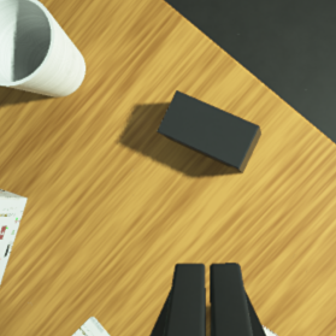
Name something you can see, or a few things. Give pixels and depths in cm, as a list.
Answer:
- block (210, 131): 36.3 cm
- cup (23, 48): 43.4 cm

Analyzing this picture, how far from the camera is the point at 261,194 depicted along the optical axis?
1.268ft

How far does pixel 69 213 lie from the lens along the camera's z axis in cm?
43.5

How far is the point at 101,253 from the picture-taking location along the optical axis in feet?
1.383

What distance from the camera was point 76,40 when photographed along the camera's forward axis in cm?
45.2

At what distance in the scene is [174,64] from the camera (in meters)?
0.422

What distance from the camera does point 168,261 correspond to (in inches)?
15.88

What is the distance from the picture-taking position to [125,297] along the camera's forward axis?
1.348 ft

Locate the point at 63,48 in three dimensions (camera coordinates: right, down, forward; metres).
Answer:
(-0.092, -0.105, 0.384)

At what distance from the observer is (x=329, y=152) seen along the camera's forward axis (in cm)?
37.5
